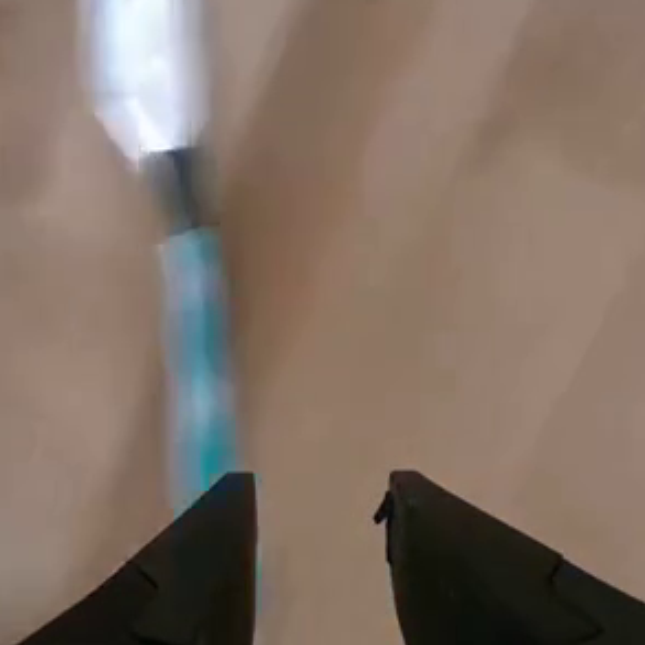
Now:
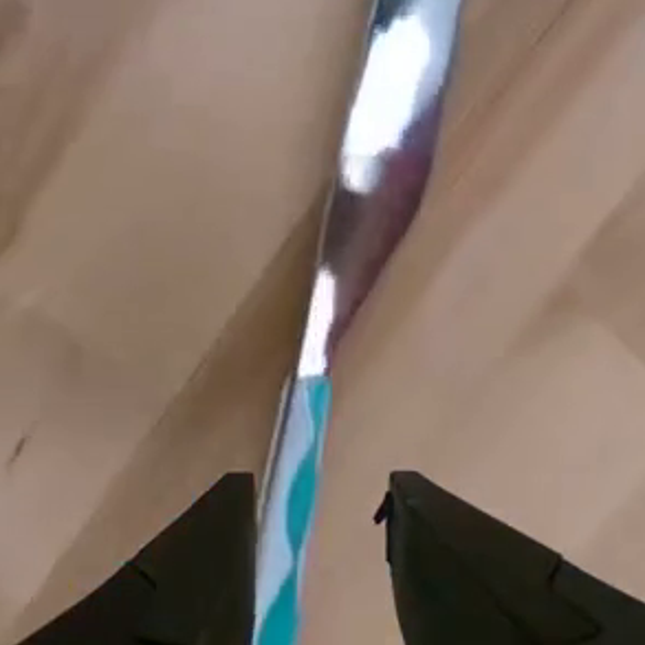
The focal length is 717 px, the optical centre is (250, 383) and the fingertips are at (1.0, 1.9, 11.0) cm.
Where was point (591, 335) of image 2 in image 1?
[531, 160]
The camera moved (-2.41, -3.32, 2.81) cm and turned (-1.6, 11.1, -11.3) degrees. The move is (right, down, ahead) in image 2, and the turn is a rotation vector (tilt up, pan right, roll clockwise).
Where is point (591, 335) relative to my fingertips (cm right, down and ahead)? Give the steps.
Match in image 1: (531, 160)
Lens distortion: small
With the camera's turn undone = (531, 160) rotated by (1.6, -11.1, 11.3) degrees = (420, 195)
Parallax in x = 420 − 591 = -171 px
Pixels from centre = 420 − 250 = 170 px
Depth = (focal length × move right − pixels from centre × move ahead) ÷ parallax = (717 × (-2.41) − 170 × 2.81) ÷ (-171) = (-1727.97 − 477.7) ÷ (-171) = -2205.67 ÷ (-171) = 12.9 cm
Right of the camera = (x − centre x) × depth ÷ focal length = (591 − 250) × 12.9 ÷ 717 = 6.1 cm
Down from the camera = (y − centre y) × depth ÷ focal length = (335 − 383) × 12.9 ÷ 717 = -0.9 cm
From the fingertips = (right, down, depth) − fingertips = (6.1, -0.9, 12.9) − (1.0, 1.9, 11.0) = (5.1, -2.8, 1.9) cm
Between the fingers? no
